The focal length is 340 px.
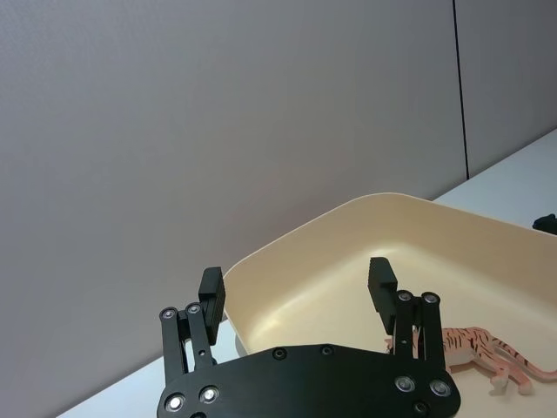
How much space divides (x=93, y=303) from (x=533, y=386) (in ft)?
1.255

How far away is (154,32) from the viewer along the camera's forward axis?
0.304 meters

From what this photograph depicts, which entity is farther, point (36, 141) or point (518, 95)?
point (518, 95)

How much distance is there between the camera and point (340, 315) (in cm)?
36.5

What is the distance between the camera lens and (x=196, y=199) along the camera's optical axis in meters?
0.363

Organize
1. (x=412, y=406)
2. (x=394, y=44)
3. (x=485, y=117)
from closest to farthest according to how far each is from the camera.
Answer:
1. (x=412, y=406)
2. (x=394, y=44)
3. (x=485, y=117)

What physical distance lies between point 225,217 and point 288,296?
11.8 centimetres

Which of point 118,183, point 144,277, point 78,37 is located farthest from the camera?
point 144,277

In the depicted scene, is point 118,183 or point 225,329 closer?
point 118,183

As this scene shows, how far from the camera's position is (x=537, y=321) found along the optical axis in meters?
0.291

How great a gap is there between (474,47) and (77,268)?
23.10 inches

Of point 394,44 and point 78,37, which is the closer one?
point 78,37

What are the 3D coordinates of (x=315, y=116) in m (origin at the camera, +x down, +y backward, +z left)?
(-0.104, -0.406, -0.042)

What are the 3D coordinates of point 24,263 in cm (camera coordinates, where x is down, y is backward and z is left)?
(5.3, -30.2, 22.7)

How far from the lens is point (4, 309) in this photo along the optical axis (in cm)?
30.3

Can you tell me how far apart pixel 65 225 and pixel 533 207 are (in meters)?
0.559

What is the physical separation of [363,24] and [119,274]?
389mm

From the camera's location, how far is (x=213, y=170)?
14.31 inches

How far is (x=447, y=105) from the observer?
50.8 cm

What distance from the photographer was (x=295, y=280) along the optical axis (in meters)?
0.407

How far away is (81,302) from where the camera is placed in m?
0.333

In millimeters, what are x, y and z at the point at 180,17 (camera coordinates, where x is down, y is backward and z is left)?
(-170, -311, 91)

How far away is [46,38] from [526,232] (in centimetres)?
42.3
